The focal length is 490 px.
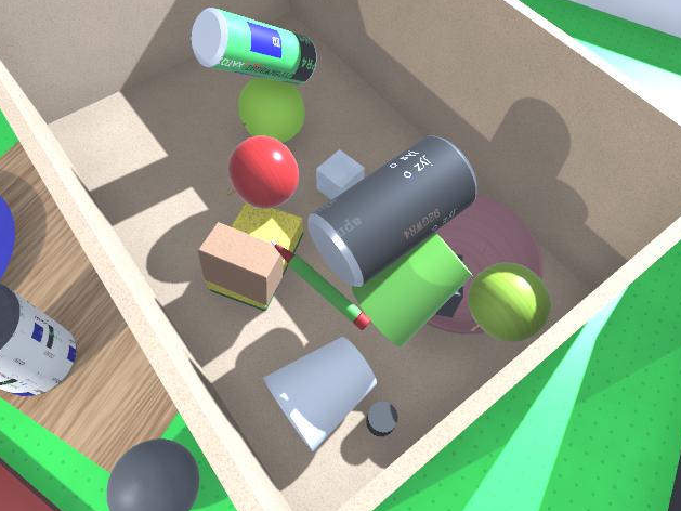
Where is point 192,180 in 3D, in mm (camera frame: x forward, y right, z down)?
(597, -180, -91)

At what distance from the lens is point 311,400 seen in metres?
0.41

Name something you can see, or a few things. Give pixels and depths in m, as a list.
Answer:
- ball [154, 480]: 0.380 m
- cube [338, 174]: 0.555 m
- cap [381, 419]: 0.444 m
- cup [411, 289]: 0.373 m

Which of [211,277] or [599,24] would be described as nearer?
[211,277]

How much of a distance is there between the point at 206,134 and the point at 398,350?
0.36 meters

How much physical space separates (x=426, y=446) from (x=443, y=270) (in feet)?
0.49

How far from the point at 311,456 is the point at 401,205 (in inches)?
9.94

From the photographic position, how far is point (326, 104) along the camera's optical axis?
0.66 meters

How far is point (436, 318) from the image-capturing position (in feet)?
1.64

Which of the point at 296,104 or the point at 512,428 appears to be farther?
the point at 296,104

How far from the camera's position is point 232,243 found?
455 millimetres

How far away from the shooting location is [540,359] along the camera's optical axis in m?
0.28

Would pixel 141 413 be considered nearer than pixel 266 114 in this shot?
Yes

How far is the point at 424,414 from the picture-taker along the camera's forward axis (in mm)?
472

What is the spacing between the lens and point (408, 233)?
35.7cm

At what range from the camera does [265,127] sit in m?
0.57

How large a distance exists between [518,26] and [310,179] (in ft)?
0.91

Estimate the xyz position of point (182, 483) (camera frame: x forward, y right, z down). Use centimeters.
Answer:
(39.1, -12.5, 18.1)
